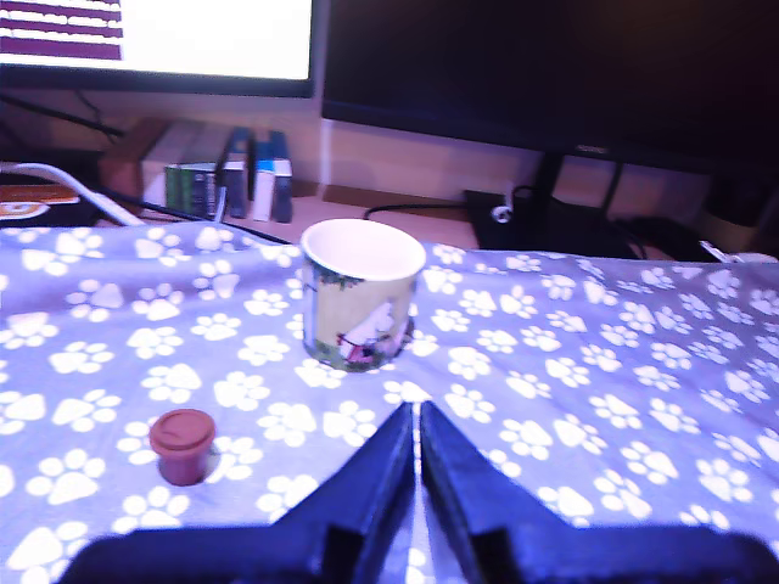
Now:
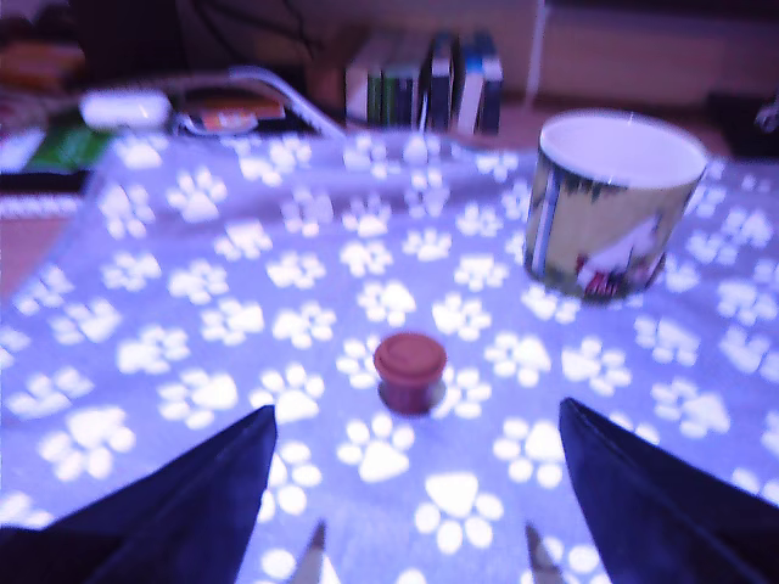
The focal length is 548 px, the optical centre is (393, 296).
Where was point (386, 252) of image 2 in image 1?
[175, 333]
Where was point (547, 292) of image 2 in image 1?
[319, 362]
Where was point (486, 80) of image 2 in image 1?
[276, 175]
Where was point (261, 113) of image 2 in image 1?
[52, 199]
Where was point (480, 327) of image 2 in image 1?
[258, 398]
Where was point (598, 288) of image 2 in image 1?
[357, 357]
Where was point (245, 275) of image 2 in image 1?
[26, 363]
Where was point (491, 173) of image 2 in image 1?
[275, 259]
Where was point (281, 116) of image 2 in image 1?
[75, 200]
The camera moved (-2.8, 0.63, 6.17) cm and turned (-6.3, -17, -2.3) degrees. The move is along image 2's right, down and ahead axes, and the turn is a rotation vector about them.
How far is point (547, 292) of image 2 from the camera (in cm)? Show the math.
In image 1: (319, 362)
Lens distortion: small
Corrected for the turn = (319, 362) rotated by (6.3, 17, 2.3) degrees = (482, 301)
Parallax in x = 482 − 547 = -65 px
Pixels from centre = 482 − 393 = 89 px
Depth = (focal length × move right − pixels from centre × move ahead) ÷ parallax = (548 × (-2.8) − 89 × 6.17) ÷ (-65) = (-1534.4 − 549.13) ÷ (-65) = -2083.53 ÷ (-65) = 32.1 cm
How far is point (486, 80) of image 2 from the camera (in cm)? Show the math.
In image 1: (276, 175)
Lens distortion: small
Corrected for the turn = (276, 175) rotated by (6.3, 17, 2.3) degrees = (446, 111)
Parallax in x = 446 − 486 = -40 px
Pixels from centre = 446 − 393 = 53 px
Depth = (focal length × move right − pixels from centre × move ahead) ÷ parallax = (548 × (-2.8) − 53 × 6.17) ÷ (-40) = (-1534.4 − 327.01) ÷ (-40) = -1861.41 ÷ (-40) = 46.5 cm
